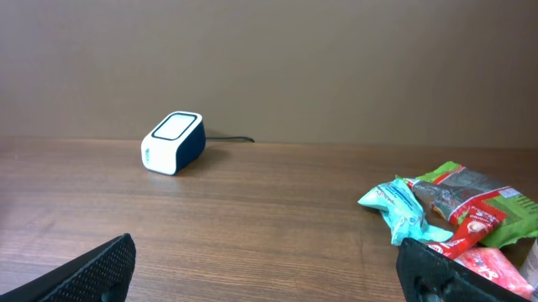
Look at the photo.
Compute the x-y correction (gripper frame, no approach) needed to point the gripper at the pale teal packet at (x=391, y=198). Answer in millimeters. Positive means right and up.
[164, -137]
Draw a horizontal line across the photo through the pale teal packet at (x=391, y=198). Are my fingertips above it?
no
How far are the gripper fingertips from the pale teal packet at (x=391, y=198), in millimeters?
315
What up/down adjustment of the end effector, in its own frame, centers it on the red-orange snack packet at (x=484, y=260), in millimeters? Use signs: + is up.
-148
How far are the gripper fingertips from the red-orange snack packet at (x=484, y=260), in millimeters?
300
